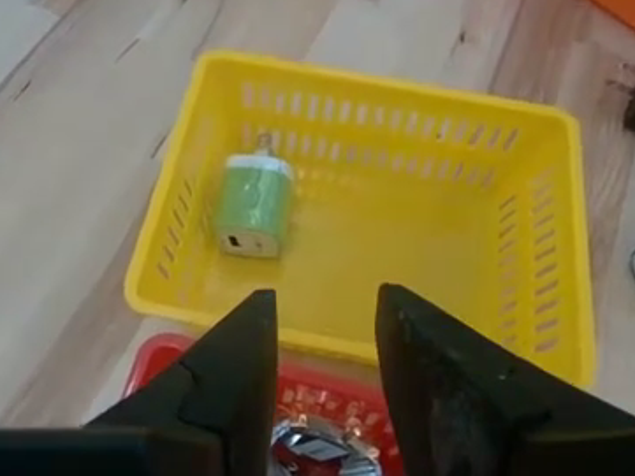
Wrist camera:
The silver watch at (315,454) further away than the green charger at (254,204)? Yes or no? No.
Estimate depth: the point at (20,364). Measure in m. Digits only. 0.222
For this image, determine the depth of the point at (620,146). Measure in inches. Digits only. 11.7
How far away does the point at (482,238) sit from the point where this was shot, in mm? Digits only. 264
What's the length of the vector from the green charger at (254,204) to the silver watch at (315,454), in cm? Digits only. 9.5
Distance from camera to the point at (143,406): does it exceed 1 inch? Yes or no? Yes.
